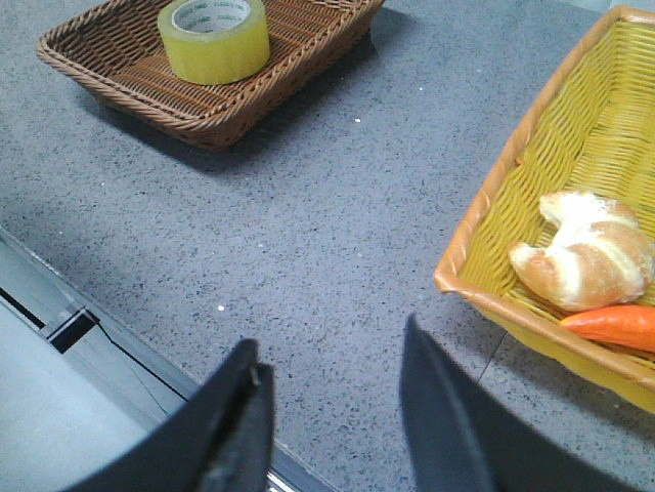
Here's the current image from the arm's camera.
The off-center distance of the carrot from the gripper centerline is 176 millimetres to the right.
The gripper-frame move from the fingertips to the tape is 111 millimetres to the left, 74 millimetres up and 425 millimetres forward.
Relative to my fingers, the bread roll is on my right.
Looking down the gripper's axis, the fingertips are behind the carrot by 168 millimetres.
